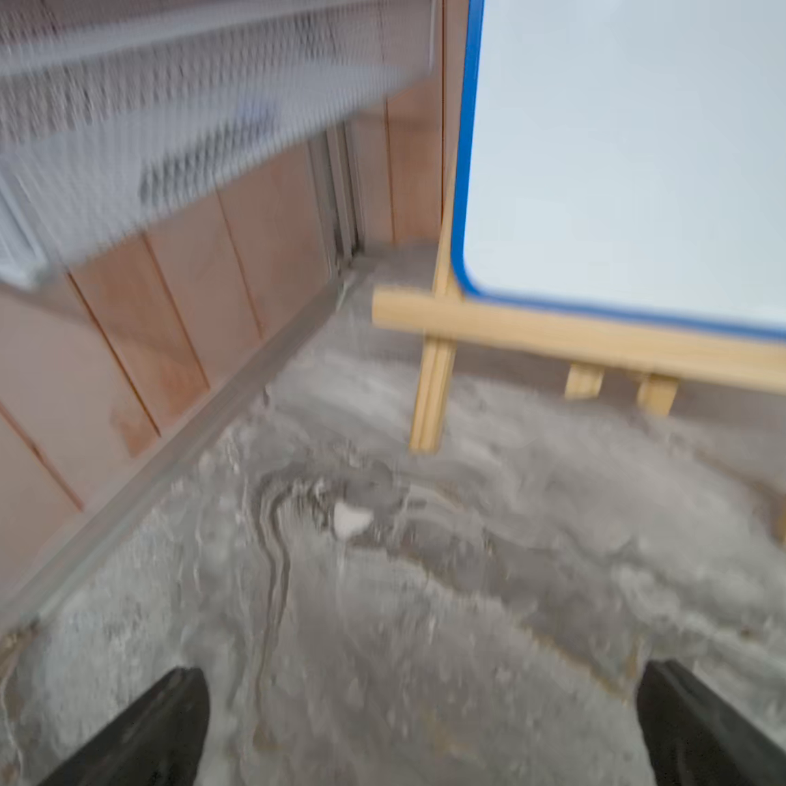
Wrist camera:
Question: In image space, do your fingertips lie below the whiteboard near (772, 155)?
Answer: yes

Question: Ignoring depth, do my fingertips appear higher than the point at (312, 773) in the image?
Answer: yes

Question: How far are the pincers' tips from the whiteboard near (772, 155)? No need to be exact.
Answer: 7 in

